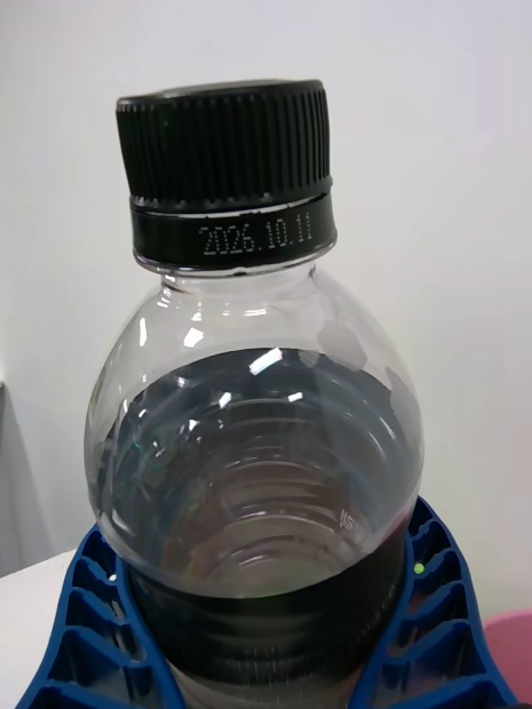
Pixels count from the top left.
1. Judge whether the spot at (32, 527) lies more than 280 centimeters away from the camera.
Nope.
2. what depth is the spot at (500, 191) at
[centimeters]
37.8 centimeters.
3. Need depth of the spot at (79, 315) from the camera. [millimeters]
938 millimeters.
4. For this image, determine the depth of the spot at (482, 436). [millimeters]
413 millimeters.
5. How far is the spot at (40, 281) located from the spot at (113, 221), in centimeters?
38.0 centimeters.
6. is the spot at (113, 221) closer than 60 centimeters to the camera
Nope.
